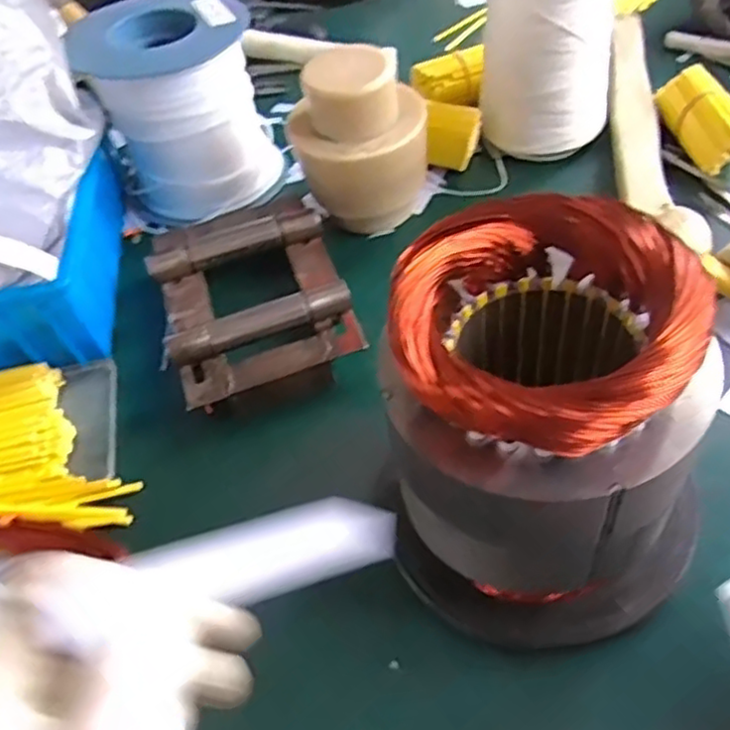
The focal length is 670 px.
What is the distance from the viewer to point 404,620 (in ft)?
1.242

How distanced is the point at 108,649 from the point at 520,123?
0.578m

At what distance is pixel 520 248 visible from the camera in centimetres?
32.8

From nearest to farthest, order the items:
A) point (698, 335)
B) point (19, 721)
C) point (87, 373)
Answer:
point (19, 721)
point (698, 335)
point (87, 373)

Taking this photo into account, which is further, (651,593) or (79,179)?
(79,179)

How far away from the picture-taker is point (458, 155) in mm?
642

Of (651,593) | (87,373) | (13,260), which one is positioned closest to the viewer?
(651,593)

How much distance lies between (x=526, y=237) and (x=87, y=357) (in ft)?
1.225

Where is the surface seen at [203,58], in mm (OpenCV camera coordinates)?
(-130, -250, 609)

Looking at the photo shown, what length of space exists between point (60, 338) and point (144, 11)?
29.2cm

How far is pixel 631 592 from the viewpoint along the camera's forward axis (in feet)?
1.168

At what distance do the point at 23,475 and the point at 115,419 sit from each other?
71 millimetres

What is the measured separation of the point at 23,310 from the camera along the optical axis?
20.30 inches

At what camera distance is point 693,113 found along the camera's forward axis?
23.75 inches

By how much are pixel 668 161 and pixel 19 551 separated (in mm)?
610

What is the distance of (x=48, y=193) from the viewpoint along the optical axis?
54.8 centimetres

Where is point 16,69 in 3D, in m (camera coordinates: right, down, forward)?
(-0.243, -0.204, 0.534)

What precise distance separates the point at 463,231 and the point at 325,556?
0.530 feet

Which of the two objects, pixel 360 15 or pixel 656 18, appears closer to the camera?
pixel 656 18

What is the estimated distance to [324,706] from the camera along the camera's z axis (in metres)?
0.356

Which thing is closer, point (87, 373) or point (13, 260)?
point (13, 260)

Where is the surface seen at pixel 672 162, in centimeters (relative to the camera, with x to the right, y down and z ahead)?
(28.3, -18.4, 61.3)

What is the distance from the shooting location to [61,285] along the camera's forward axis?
0.508 m
